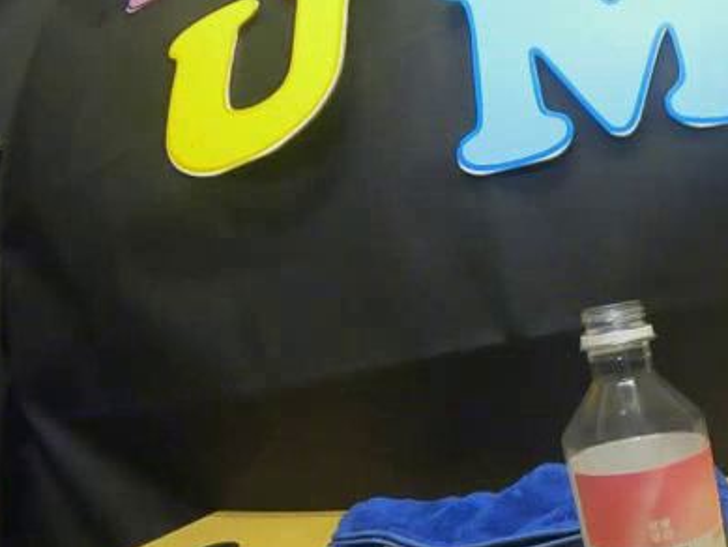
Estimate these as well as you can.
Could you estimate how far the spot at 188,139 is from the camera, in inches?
34.0
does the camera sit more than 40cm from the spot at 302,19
yes
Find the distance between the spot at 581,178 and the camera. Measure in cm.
58.5
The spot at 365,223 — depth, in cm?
69.8
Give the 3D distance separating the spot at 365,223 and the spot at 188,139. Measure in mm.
362
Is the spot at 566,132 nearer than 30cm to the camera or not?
no
